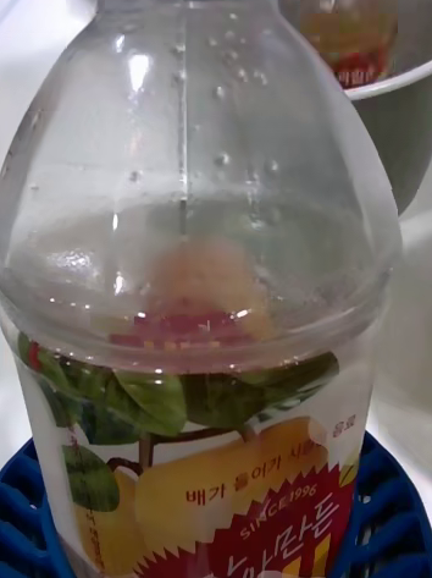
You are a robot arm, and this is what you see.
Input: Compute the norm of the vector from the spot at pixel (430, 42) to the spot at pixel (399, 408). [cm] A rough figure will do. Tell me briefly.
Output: It comes to 29cm.
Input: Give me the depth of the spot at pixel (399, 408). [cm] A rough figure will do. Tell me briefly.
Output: Looks like 40cm.
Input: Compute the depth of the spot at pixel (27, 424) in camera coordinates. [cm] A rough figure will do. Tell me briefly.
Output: I'd say 47cm.
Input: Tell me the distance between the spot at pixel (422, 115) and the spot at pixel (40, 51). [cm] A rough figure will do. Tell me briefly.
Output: My estimate is 57cm.
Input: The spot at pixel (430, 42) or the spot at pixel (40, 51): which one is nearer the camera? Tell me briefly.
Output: It looks like the spot at pixel (430, 42) is nearer.
